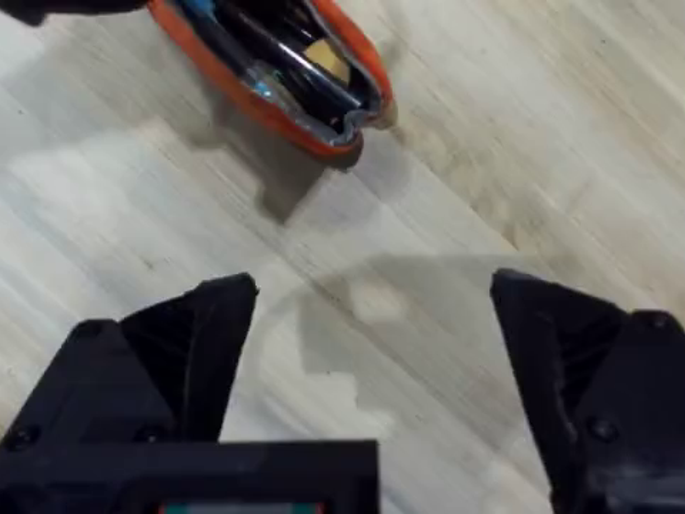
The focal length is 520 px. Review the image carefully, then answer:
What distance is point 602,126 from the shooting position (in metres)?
0.419

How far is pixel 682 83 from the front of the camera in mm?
417

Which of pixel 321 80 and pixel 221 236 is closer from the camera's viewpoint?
pixel 321 80

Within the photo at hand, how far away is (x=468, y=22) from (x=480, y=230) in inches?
6.75

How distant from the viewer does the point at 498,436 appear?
16.80 inches

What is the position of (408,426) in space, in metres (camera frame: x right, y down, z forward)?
(0.055, 0.139, 0.429)

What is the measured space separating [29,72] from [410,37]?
308mm

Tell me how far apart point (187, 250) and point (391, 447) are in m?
0.232

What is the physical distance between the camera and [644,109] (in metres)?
0.418

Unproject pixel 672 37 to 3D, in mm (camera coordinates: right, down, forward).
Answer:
(274, -182, 416)

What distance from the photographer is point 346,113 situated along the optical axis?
1.279 ft

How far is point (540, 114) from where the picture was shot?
1.379ft

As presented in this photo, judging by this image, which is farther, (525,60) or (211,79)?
(525,60)

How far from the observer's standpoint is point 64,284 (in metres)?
0.433

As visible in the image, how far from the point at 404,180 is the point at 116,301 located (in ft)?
0.831

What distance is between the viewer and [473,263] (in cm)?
42.4

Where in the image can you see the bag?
[264, 79]
